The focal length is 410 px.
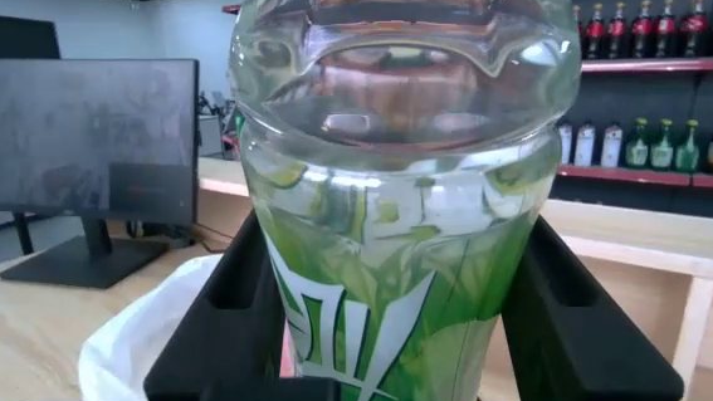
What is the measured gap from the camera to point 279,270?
87 mm

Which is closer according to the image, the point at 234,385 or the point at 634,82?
the point at 234,385

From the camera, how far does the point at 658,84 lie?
162.4 cm

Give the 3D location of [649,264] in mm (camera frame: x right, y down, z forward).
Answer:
(290, 63, 405)

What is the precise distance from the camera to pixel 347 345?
0.087 m

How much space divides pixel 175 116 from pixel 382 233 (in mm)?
701

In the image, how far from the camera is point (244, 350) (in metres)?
0.074

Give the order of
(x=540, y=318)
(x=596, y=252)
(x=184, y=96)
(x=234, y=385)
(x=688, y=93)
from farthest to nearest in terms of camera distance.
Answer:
(x=688, y=93)
(x=184, y=96)
(x=596, y=252)
(x=540, y=318)
(x=234, y=385)

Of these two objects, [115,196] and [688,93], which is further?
[688,93]

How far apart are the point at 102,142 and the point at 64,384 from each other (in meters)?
0.400

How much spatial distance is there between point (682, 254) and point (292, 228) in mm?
459

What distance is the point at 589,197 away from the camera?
1734 millimetres

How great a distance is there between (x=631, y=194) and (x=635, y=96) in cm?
40.5

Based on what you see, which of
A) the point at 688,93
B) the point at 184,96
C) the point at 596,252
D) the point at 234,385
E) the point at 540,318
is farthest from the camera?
the point at 688,93

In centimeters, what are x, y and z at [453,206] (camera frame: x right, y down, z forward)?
(1.7, 0.1, 7.2)

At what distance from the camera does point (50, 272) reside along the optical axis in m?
0.734

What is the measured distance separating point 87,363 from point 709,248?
0.608 metres

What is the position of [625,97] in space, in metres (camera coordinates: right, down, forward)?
(1.109, -0.425, 1.691)

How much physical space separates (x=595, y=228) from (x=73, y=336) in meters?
0.691

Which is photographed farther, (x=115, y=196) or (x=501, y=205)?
(x=115, y=196)

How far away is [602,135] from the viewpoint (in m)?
1.767

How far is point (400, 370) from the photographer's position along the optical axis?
0.089 metres

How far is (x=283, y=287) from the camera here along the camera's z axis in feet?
0.290
